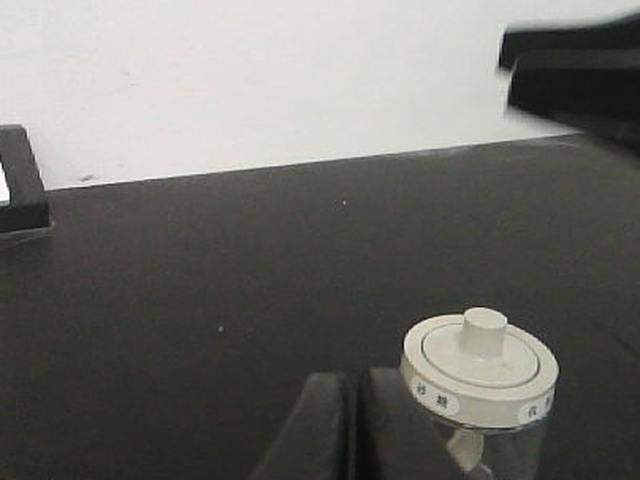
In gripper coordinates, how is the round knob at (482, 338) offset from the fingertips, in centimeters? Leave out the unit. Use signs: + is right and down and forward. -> (6.8, 12.0, 23.7)
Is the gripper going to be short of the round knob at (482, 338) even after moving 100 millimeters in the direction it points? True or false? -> true
